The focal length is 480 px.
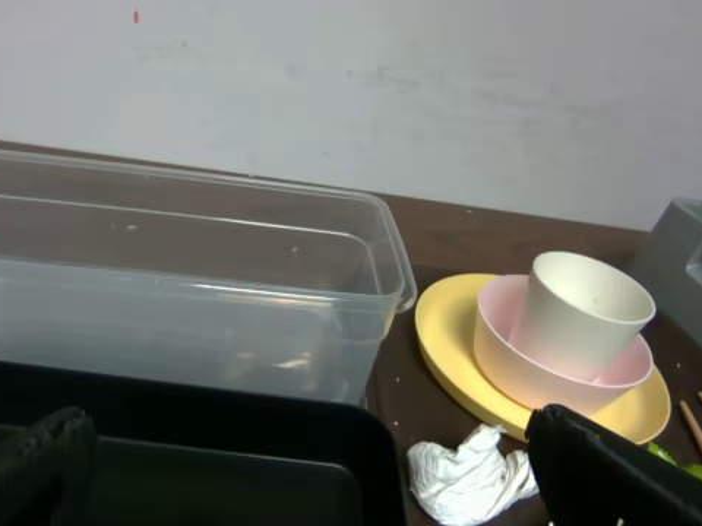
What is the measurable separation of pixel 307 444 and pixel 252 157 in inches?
16.02

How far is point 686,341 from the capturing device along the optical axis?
44.9 cm

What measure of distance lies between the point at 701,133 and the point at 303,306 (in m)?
0.61

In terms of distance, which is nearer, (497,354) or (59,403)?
(59,403)

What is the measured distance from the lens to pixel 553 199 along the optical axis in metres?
0.64

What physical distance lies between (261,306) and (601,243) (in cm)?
52.3

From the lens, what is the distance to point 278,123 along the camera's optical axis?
22.23 inches

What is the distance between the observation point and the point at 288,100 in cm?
55.1

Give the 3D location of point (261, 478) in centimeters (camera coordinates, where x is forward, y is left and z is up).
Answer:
(25.5, 5.0, -11.8)

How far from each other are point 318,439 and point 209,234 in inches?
6.75

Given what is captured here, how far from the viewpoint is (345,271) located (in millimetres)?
364

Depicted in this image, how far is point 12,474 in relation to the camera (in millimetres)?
65

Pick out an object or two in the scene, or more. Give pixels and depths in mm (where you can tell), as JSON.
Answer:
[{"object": "pinkish bowl", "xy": [538, 379], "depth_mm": 312}, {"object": "white cup", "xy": [588, 310]}]

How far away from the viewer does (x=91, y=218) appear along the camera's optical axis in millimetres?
333

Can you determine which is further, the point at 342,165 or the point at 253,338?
the point at 342,165

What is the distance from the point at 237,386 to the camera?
0.905ft

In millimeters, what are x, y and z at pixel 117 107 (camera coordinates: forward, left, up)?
(541, 278, 186)

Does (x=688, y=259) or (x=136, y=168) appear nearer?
(x=136, y=168)
